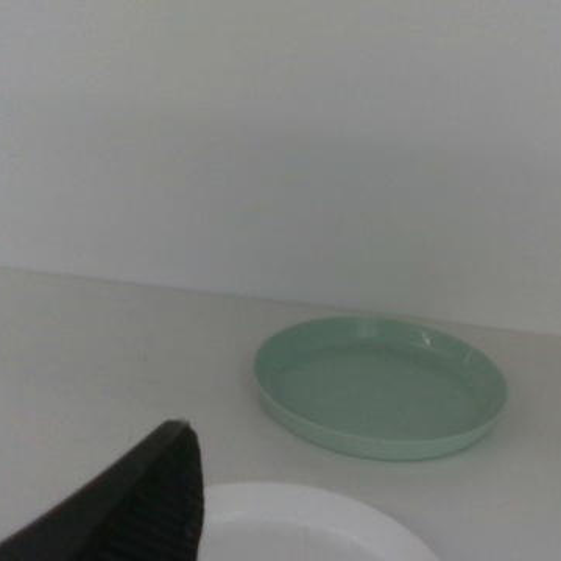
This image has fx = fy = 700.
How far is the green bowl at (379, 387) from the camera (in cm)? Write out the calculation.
Actual span ≈ 18.0 cm
Edge pixels: (257, 371), (502, 406)
Apparent span = √((502 − 257)² + (406 − 371)²) = 247 px
Distance from the camera = focal length × actual span / apparent span = 700 × 18.0 / 247 = 51.0 cm
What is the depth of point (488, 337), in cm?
64.7
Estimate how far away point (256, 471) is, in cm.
42.9
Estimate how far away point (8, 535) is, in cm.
35.5
